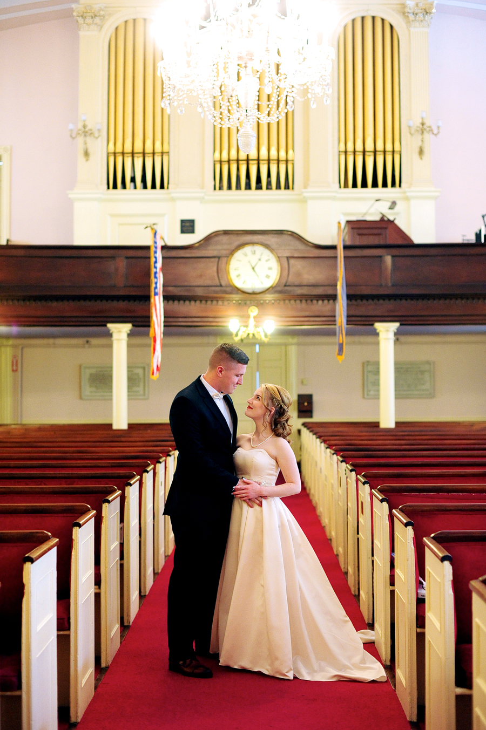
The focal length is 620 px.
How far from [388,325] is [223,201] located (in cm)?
371

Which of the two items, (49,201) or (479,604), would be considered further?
(49,201)

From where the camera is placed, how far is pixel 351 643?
2938mm

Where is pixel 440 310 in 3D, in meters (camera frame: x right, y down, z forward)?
(2.71, -0.75, 8.48)

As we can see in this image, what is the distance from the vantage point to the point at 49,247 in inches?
332

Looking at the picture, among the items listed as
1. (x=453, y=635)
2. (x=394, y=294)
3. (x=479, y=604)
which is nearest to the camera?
(x=479, y=604)

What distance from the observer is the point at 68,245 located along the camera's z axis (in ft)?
28.1

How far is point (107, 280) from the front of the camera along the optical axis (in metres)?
8.54

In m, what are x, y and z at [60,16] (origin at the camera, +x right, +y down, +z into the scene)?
(-3.31, -6.32, 11.20)

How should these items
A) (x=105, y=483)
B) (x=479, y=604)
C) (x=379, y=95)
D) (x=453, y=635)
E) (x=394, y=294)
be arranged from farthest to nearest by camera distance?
1. (x=379, y=95)
2. (x=394, y=294)
3. (x=105, y=483)
4. (x=453, y=635)
5. (x=479, y=604)

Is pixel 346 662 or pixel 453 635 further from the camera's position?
pixel 346 662

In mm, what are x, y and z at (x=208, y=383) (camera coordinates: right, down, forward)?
(-166, 89, 3000)

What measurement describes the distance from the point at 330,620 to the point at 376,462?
1765mm

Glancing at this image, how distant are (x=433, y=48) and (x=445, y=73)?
1.70 feet

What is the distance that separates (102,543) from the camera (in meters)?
3.21

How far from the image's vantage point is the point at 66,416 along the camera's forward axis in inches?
432

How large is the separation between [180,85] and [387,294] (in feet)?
12.3

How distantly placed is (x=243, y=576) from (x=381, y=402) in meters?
6.32

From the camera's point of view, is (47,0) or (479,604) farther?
(47,0)

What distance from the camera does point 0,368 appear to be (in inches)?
430

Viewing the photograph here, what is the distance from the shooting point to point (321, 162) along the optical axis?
405 inches

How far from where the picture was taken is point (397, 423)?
32.6 feet

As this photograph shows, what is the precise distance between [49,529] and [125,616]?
115 cm
